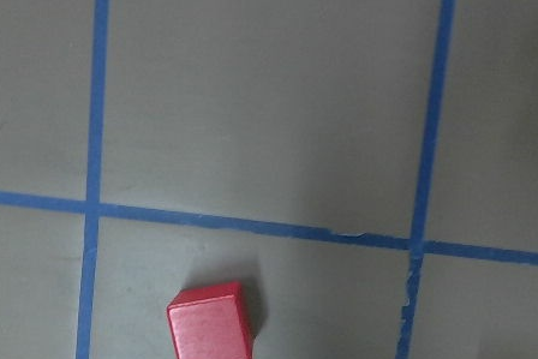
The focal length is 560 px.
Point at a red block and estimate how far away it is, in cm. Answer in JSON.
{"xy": [208, 318], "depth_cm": 36.5}
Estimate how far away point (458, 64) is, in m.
0.386
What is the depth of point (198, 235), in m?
0.406
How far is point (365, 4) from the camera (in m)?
0.379
